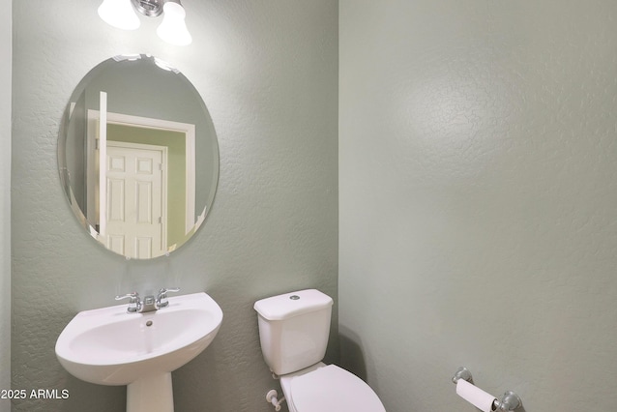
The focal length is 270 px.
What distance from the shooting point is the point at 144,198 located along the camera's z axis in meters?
1.23

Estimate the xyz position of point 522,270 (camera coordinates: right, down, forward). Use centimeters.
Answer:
(75, 23, 95)

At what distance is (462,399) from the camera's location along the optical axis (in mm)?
1109

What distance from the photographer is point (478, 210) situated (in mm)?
1072

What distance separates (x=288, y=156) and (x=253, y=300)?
83 centimetres

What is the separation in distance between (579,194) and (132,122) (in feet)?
5.51

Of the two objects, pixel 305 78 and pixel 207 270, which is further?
pixel 305 78

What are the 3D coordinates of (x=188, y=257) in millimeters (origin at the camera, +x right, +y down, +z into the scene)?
(-573, 247, 1293)

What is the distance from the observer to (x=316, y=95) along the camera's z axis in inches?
66.1

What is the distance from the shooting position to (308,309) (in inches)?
54.3

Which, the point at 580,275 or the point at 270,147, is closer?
the point at 580,275

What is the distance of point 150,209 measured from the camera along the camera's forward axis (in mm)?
1241

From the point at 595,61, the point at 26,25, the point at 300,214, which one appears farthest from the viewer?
the point at 300,214

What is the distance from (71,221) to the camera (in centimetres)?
108

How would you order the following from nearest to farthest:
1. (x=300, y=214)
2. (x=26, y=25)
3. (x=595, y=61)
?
(x=595, y=61)
(x=26, y=25)
(x=300, y=214)

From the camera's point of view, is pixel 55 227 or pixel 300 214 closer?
pixel 55 227

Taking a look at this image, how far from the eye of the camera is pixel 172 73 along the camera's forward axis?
1.26 metres

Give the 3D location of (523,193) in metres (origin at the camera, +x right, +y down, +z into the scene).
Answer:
(0.75, -0.04, 0.95)

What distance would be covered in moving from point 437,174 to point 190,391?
1.53 m

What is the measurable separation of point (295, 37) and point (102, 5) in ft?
3.07

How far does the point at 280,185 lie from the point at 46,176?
988 mm

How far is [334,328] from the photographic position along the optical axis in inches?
68.6

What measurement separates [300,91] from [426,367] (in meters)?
1.59
